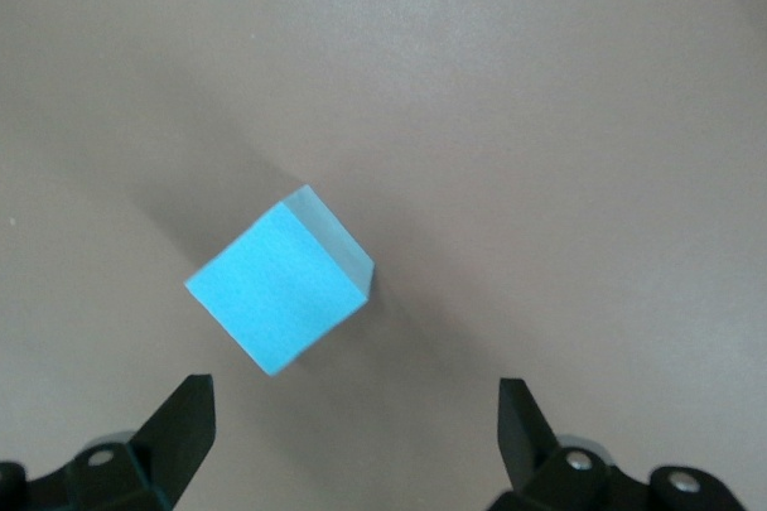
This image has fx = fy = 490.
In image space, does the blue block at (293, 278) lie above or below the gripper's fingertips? above
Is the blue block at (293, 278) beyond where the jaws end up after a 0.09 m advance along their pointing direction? no
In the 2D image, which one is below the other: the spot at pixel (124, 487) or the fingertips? the spot at pixel (124, 487)
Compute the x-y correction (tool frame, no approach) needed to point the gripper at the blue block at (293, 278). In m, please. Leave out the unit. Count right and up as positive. (-0.033, +0.024)
